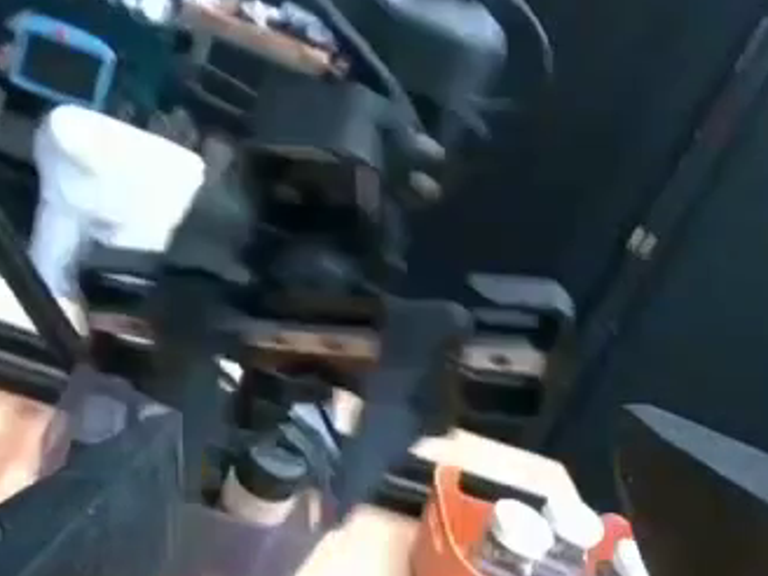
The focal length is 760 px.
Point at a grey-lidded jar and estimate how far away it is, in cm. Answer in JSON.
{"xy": [513, 544], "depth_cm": 54.0}
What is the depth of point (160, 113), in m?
2.574
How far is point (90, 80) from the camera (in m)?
2.440
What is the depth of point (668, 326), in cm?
129.6
